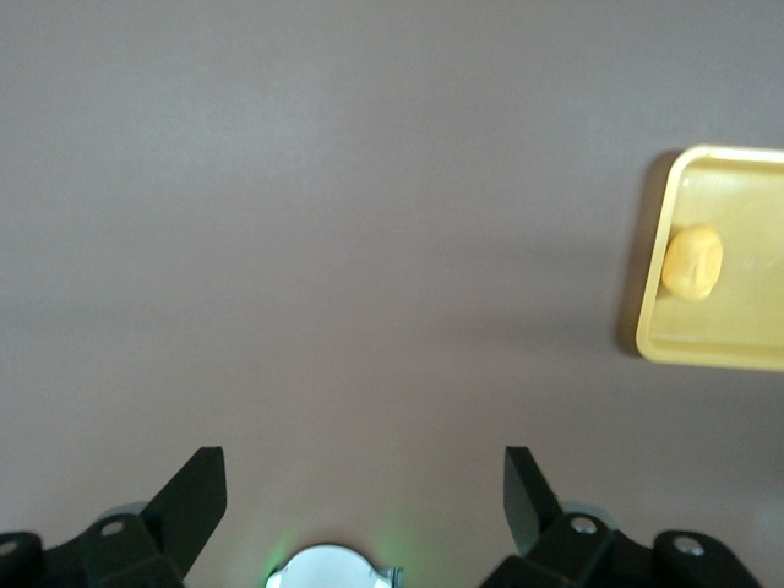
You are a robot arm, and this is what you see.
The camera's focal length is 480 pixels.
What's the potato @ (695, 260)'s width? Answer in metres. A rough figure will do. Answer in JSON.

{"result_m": 0.06}

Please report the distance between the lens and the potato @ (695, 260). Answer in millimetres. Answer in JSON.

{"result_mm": 553}

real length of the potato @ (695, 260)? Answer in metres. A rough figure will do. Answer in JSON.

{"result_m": 0.09}

